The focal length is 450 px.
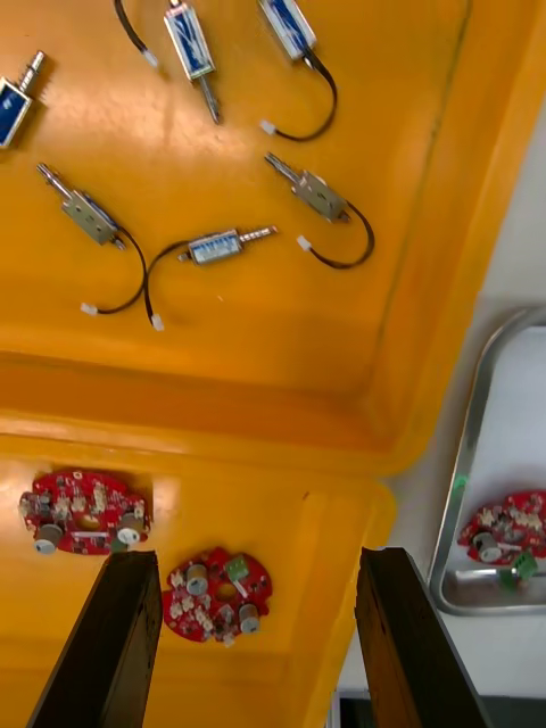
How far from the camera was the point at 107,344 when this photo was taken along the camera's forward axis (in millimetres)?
293

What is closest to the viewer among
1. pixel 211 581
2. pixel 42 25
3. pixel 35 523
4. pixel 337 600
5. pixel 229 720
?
pixel 42 25

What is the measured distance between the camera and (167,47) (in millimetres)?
235

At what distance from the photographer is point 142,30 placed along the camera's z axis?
232 mm

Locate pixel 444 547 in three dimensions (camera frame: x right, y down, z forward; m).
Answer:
(0.136, 0.146, 0.332)

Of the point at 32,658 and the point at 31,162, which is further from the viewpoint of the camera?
the point at 32,658

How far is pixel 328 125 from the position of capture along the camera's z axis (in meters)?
0.25

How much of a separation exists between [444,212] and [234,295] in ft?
0.43

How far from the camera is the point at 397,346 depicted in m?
0.28

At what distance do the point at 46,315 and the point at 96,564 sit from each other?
20.7cm

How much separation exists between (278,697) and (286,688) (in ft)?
0.05

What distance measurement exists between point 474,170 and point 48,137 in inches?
8.96

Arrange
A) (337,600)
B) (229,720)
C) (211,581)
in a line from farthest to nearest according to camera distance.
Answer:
(229,720) → (211,581) → (337,600)

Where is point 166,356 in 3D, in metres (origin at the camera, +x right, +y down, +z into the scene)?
(-0.064, 0.002, 0.298)

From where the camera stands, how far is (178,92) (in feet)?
0.80

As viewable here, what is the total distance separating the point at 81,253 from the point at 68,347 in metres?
0.06

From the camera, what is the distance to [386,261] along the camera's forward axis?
282mm

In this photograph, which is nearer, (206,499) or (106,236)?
(106,236)

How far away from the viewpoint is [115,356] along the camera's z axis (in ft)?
0.97

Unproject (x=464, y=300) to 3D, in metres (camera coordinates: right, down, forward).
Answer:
(0.103, -0.026, 0.226)

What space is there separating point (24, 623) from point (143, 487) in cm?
18.0

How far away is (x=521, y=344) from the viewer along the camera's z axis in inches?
11.91

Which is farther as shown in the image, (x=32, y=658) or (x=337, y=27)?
(x=32, y=658)
